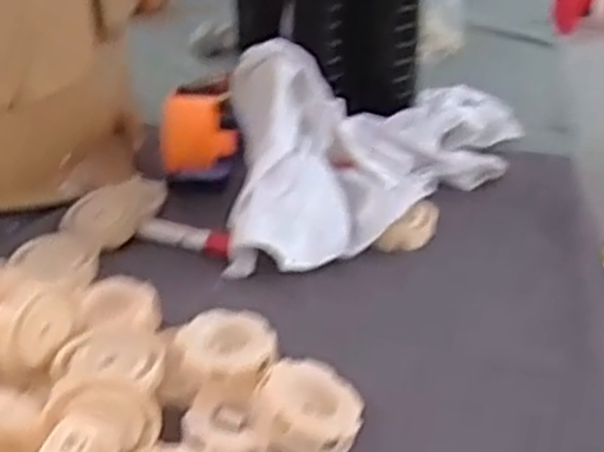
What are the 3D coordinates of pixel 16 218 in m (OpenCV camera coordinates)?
(-0.255, -0.007, 0.755)

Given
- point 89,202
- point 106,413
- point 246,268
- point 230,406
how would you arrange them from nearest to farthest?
point 106,413 → point 230,406 → point 246,268 → point 89,202

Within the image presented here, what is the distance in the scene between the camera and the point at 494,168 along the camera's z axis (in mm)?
816

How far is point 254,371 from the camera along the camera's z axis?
0.542 meters

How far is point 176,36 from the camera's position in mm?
1217

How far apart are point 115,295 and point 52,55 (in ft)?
0.804

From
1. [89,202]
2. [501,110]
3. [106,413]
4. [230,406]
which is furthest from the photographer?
[501,110]

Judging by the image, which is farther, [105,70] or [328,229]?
[105,70]

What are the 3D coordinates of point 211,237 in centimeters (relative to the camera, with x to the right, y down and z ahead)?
(-7.6, 1.0, 71.6)

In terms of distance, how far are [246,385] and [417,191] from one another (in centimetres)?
33.1

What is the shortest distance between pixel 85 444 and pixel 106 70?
438 mm

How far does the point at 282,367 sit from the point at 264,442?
5.4 centimetres

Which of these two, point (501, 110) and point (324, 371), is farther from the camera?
point (501, 110)

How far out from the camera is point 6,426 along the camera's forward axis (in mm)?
440

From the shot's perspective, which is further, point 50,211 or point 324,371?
point 50,211

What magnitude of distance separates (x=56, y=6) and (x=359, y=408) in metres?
0.419

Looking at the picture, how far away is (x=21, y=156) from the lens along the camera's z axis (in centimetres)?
74.6

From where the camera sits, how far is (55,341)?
0.548m

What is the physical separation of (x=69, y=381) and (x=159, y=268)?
22.4 cm

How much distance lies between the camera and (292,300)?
696 millimetres

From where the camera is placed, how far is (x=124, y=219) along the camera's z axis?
732 millimetres

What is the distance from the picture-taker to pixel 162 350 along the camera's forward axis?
1.813 ft

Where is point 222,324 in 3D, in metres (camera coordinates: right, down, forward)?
(-0.053, 0.066, 0.567)
